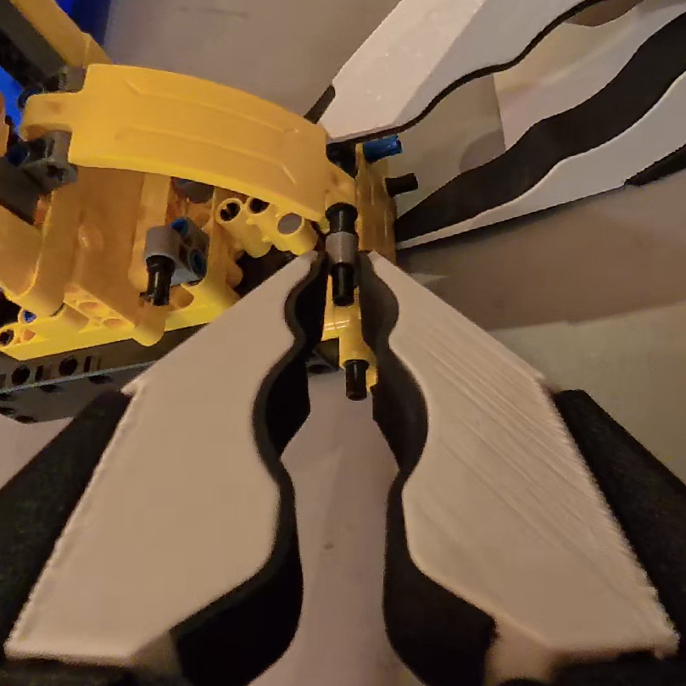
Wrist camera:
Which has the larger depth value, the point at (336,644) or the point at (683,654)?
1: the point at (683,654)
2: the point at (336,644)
2
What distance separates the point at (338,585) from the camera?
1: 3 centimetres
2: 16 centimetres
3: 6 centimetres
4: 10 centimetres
2
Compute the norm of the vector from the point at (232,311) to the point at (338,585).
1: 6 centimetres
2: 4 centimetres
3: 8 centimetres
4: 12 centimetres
3
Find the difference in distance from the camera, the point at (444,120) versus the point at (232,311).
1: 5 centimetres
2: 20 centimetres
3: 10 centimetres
3
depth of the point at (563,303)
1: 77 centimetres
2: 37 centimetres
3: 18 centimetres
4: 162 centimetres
3
